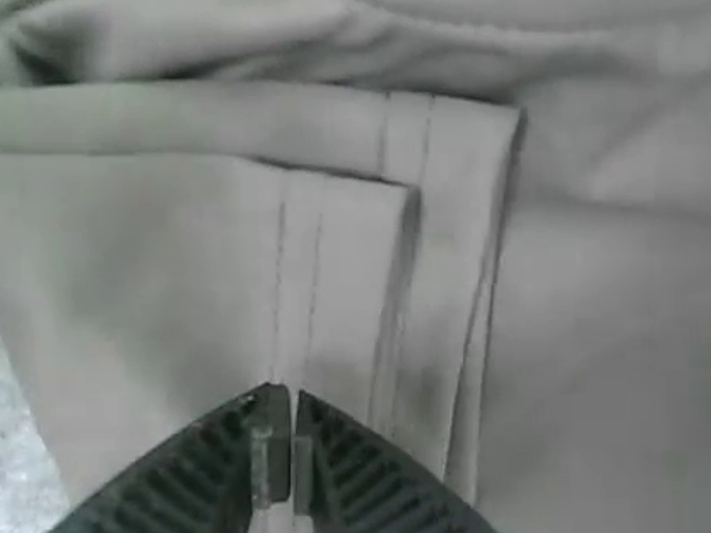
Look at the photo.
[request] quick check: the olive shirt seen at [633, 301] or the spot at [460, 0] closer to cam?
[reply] It's the spot at [460, 0].
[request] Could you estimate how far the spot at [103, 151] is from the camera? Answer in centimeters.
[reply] Somewhere near 12.5 cm.
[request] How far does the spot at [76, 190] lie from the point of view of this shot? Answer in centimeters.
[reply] I'd estimate 12.8 cm.
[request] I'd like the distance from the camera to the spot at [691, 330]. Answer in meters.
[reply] Looks like 0.138 m.
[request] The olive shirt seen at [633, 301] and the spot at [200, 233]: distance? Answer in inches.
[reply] Around 3.0 in.
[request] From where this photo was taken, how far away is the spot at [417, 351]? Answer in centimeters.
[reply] Depth: 13.9 cm.
